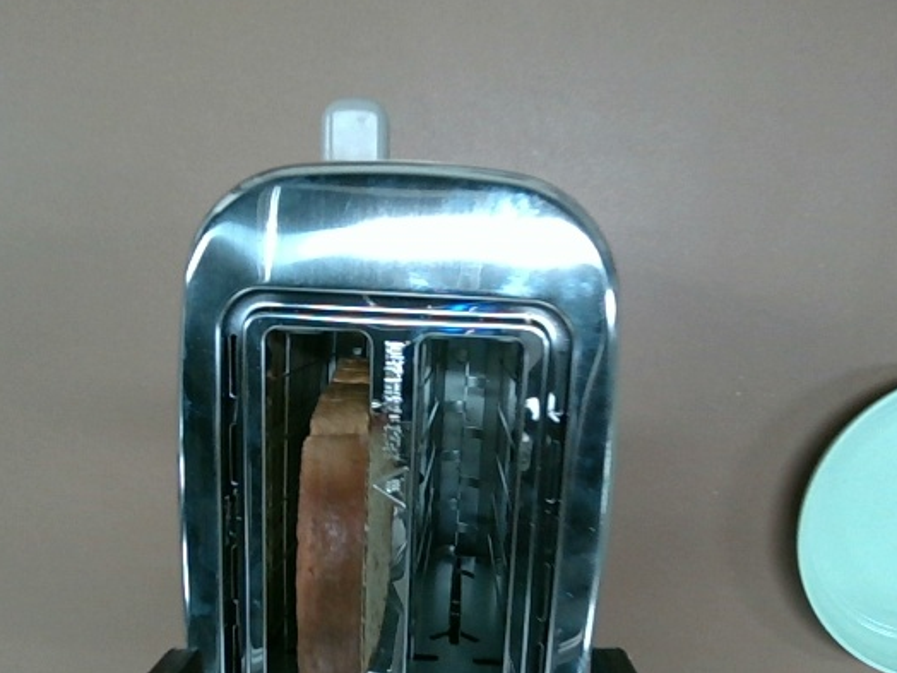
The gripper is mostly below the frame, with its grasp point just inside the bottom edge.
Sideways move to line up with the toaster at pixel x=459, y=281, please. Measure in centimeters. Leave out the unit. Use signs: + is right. 1.6
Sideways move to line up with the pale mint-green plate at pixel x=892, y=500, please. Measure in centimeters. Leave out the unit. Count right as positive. 28.7
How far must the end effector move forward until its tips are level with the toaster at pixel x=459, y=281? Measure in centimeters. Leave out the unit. 5.9
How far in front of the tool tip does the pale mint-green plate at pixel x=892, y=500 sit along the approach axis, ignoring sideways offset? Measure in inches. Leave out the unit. 9.4
